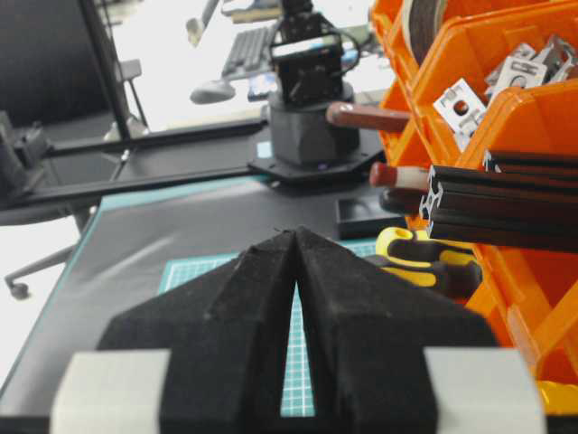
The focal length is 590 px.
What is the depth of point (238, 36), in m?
1.457
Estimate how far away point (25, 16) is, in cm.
173.8
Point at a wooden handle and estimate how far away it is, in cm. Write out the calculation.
Location: (348, 115)
Opposite edges: (366, 128), (369, 106)
Size in pixels = sqrt((369 - 366)**2 + (128 - 106)**2) = 22 px
Physical size ~ 1.9 cm
Depth = focal length * physical size / size in pixels = 590 * 1.9 / 22 = 51.0 cm
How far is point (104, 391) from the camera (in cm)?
6.7
